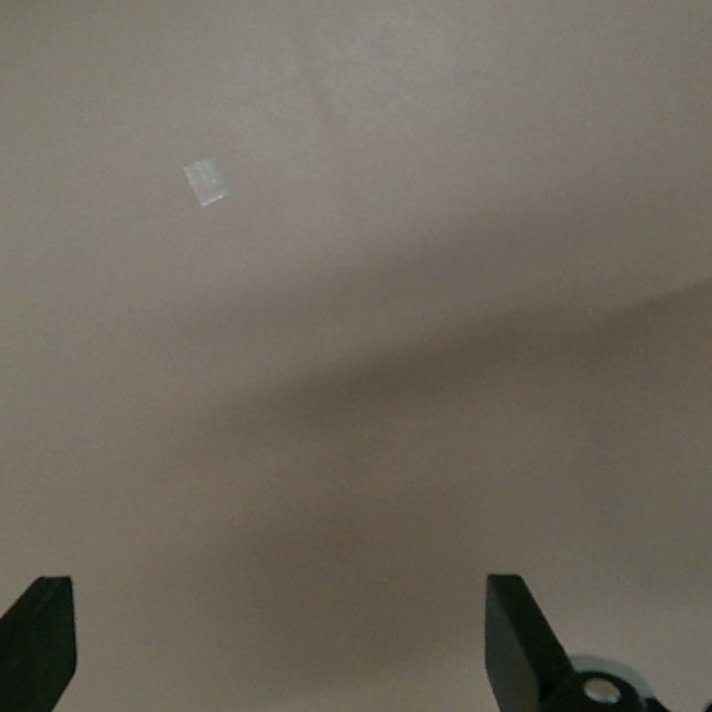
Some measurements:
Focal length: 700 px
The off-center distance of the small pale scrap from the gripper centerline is 7.3 cm to the left.
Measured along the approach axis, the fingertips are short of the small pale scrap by 33.5 cm.
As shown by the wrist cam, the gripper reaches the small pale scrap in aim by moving up.
